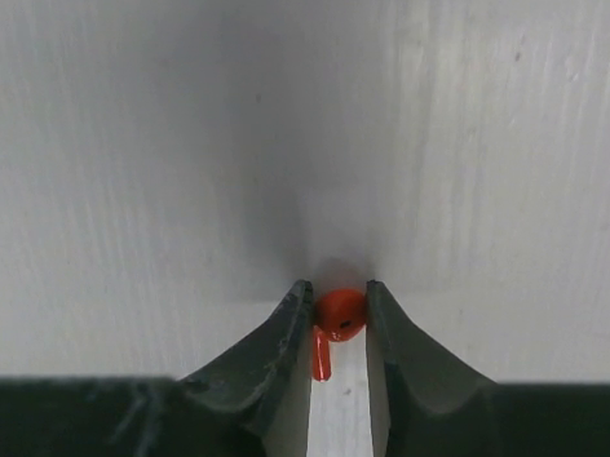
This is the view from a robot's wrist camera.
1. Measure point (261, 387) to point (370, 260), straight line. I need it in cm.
7.9 cm
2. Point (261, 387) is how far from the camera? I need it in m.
0.073 m
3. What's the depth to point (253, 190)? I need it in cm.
13.8 cm
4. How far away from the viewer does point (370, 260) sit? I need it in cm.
14.7 cm
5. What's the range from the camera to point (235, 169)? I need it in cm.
13.5 cm
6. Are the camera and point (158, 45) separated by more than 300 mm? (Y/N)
N
